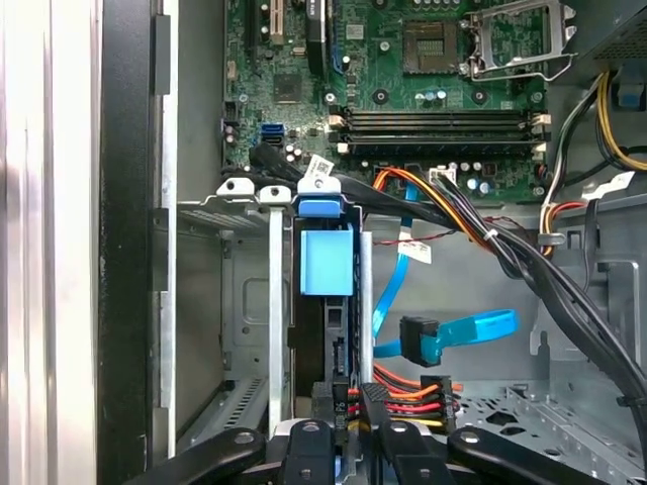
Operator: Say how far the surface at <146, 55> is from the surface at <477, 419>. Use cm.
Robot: 27.8 cm
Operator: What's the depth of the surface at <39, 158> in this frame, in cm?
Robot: 33.0 cm
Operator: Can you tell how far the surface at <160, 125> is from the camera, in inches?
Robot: 6.0 in
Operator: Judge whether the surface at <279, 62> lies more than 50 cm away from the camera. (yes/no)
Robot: No
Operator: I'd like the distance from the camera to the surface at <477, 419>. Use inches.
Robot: 10.4 in
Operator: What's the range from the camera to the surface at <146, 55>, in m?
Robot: 0.149 m
